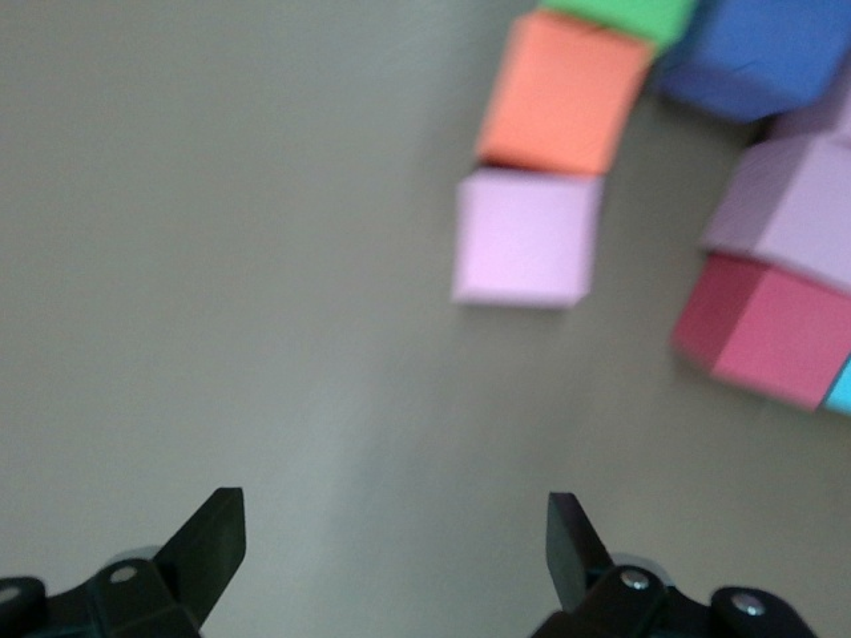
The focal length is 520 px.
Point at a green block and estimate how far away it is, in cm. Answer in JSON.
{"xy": [657, 20], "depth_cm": 23.4}
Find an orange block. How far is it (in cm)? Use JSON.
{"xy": [572, 76], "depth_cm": 24.1}
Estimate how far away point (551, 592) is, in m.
0.372
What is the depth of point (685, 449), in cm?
34.1
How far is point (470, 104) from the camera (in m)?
0.299
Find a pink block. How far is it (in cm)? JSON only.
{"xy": [769, 331], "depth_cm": 26.2}
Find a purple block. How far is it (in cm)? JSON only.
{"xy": [785, 213], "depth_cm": 24.8}
